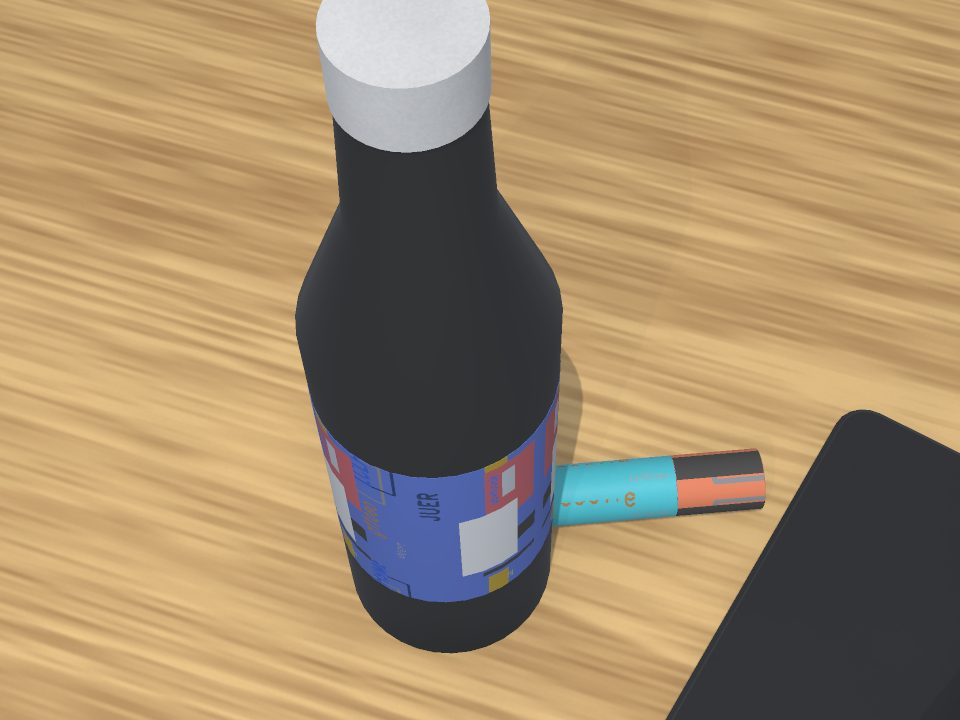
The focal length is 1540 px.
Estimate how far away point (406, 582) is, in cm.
40.5
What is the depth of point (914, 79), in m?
0.554
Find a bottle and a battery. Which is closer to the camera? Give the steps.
Bottle: pixel (430, 333), depth: about 31.2 cm
Battery: pixel (658, 487), depth: about 45.4 cm
Depths: 31.2 < 45.4
Answer: bottle
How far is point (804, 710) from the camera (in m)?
0.428
